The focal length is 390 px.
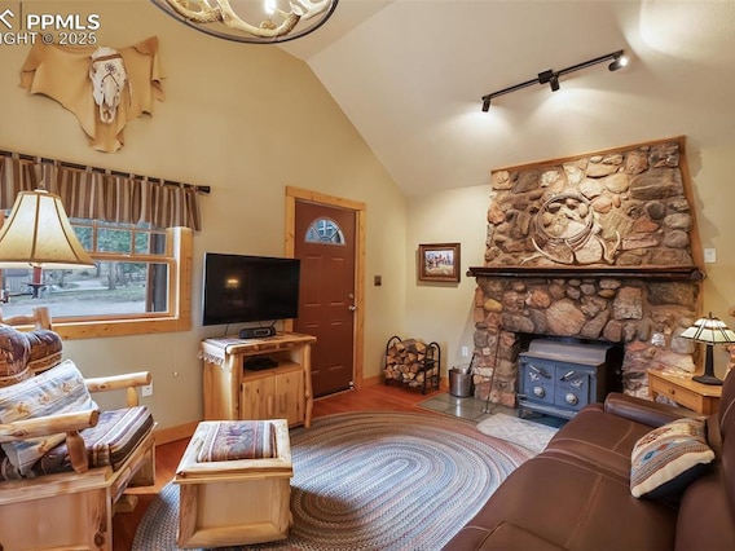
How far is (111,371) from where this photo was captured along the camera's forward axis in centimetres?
261

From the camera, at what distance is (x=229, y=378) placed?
9.19ft

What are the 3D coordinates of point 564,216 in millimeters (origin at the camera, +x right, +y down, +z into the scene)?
(1851, -554, 3717)

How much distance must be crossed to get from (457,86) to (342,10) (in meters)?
1.16

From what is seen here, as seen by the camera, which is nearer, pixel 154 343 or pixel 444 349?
pixel 154 343

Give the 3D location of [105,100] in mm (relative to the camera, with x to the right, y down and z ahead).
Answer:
(-1741, -1163, 2492)

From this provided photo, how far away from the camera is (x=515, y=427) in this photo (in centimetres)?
340

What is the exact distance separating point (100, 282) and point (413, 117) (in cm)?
317

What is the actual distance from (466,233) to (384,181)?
1.17 meters

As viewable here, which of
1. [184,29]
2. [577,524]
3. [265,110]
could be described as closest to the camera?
[577,524]

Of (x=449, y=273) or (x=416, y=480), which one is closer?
(x=416, y=480)

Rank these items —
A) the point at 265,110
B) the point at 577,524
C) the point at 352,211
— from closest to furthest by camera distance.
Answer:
the point at 577,524 < the point at 265,110 < the point at 352,211

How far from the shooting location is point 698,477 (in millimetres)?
1325

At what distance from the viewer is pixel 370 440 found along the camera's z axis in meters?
3.04

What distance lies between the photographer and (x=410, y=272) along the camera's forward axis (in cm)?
502

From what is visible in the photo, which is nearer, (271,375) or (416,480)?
(416,480)

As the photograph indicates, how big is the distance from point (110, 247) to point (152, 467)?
59.6 inches

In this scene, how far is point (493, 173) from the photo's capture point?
4.18 metres

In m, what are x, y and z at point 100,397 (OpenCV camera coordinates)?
(-1.83, 0.83, 2.56)

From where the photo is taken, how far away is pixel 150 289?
291cm

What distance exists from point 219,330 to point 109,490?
1657mm

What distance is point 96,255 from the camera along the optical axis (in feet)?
8.52

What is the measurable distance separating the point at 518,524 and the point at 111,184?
9.59 feet
